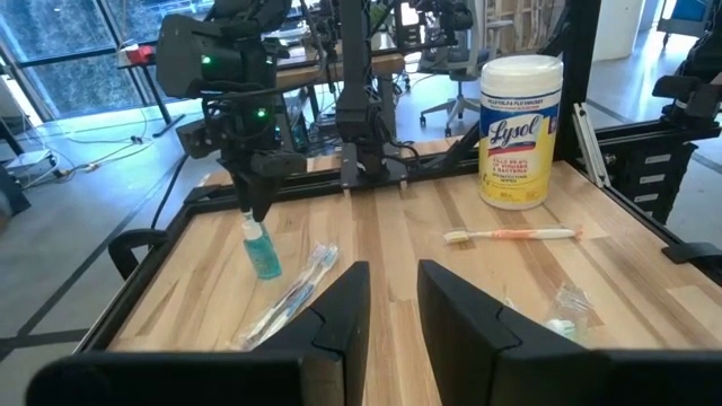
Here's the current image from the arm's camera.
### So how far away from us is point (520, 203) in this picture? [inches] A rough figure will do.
22

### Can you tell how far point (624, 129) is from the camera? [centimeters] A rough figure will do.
70

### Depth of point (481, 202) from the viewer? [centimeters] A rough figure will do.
61

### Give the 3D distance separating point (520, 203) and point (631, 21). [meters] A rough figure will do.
4.48

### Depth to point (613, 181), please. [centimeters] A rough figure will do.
70

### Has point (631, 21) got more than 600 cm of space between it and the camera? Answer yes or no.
no

